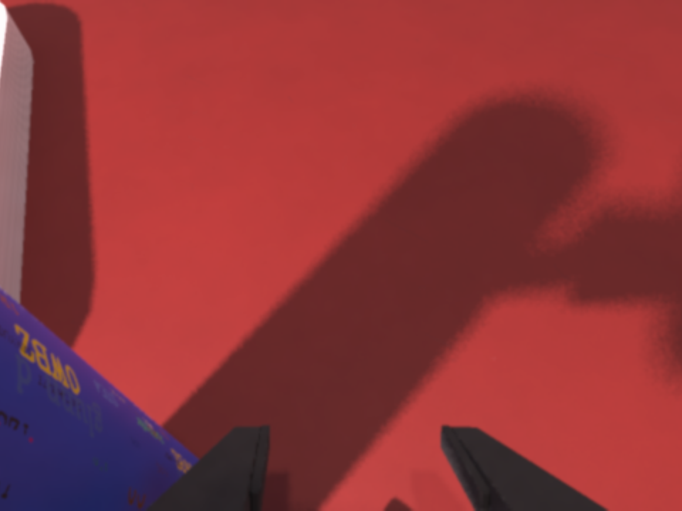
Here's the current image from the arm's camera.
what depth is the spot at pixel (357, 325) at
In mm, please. Its depth is about 174 mm.
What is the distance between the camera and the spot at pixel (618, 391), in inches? About 6.2 in from the camera.
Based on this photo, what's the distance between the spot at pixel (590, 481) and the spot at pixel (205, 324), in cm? My estimate is 13.0 cm.
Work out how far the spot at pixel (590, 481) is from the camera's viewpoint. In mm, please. 144 mm or so.
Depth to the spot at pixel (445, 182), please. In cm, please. Estimated at 21.2 cm.
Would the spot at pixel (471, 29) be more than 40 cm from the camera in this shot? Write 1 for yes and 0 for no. 0
